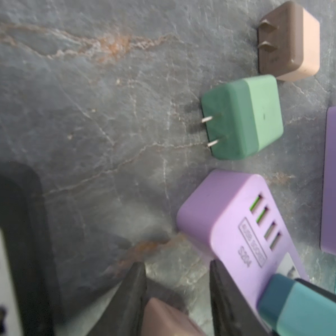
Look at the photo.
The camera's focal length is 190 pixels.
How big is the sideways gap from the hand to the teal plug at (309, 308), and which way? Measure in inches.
Right by 2.7 in
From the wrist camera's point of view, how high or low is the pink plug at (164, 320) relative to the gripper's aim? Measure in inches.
Down by 0.4 in
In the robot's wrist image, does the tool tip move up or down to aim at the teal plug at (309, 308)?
Down
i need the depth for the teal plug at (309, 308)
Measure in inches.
3.7 in
